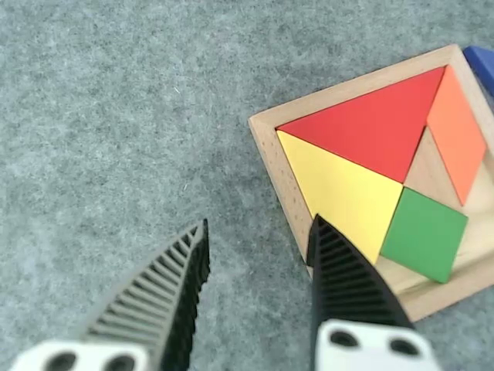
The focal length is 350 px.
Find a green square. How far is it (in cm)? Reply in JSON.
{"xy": [425, 231], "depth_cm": 16.1}
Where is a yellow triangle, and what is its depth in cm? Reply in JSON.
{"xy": [340, 193], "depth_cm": 16.1}
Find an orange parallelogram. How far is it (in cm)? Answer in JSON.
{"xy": [455, 131], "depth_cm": 16.8}
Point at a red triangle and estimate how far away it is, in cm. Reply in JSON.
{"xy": [371, 124], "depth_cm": 16.6}
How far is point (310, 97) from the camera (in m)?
0.168
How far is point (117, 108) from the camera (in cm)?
16.7
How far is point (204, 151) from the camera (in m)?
0.166
